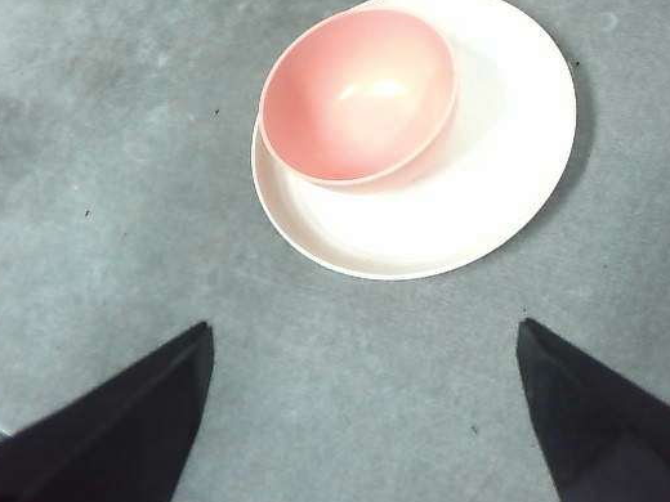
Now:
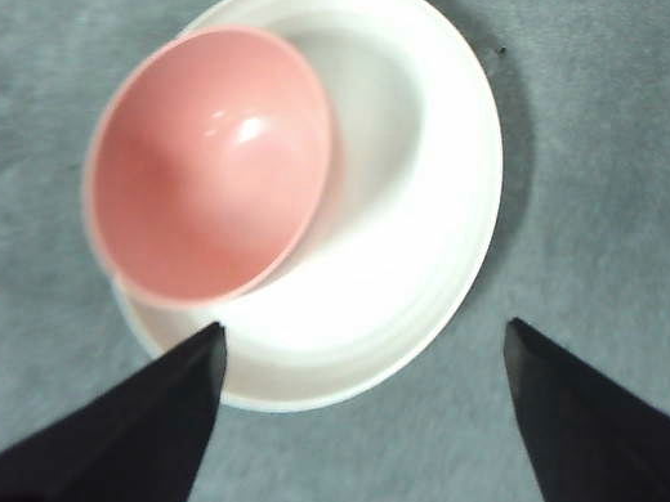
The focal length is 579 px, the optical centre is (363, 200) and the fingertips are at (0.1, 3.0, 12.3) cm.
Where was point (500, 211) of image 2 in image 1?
[565, 169]
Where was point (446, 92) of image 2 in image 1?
[535, 81]
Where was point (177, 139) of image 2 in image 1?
[320, 85]
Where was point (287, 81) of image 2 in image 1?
[425, 54]
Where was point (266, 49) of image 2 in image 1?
[416, 26]
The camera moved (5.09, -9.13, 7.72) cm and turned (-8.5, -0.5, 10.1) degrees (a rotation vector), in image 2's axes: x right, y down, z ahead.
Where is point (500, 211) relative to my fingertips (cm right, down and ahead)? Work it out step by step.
Match in image 1: (565, 169)
Lens distortion: small
Without the rotation = (565, 169) rotated by (8.5, 0.5, -10.1) degrees = (559, 45)
Shift in y = 45 - 211 = -166 px
Pixels from centre = 45 - 200 = -155 px
Depth = (focal length * move down - pixels from centre * move ahead) / shift = (579 * (-9.13) - (-155) * 7.72) / (-166) = (-5286.27 - (-1196.6)) / (-166) = -4089.67 / (-166) = 24.6 cm
Right of the camera = (x - centre x) * depth / focal length = (500 - 363) * 24.6 / 579 = 5.8 cm
Down from the camera = (y - centre y) * depth / focal length = (211 - 200) * 24.6 / 579 = 0.5 cm
From the fingertips = (right, down, depth) - fingertips = (5.8, 0.5, 24.6) - (0.1, 3.0, 12.3) = (5.7, -2.5, 12.3) cm
Would the fingertips close on that exact spot? no
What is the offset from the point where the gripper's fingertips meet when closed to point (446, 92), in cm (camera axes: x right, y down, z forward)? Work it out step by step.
Match in image 1: (535, 81)
Lens distortion: small
Without the rotation = (535, 81) rotated by (8.5, 0.5, -10.1) degrees = (516, -43)
Shift in y = -43 - 92 = -135 px
Pixels from centre = -43 - 200 = -243 px
Depth = (focal length * move down - pixels from centre * move ahead) / shift = (579 * (-9.13) - (-243) * 7.72) / (-135) = (-5286.27 - (-1875.96)) / (-135) = -3410.31 / (-135) = 25.3 cm
Right of the camera = (x - centre x) * depth / focal length = (446 - 363) * 25.3 / 579 = 3.6 cm
Down from the camera = (y - centre y) * depth / focal length = (92 - 200) * 25.3 / 579 = -4.7 cm
From the fingertips = (right, down, depth) - fingertips = (3.6, -4.7, 25.3) - (0.1, 3.0, 12.3) = (3.5, -7.7, 13.0) cm
Would the fingertips close on that exact spot? no
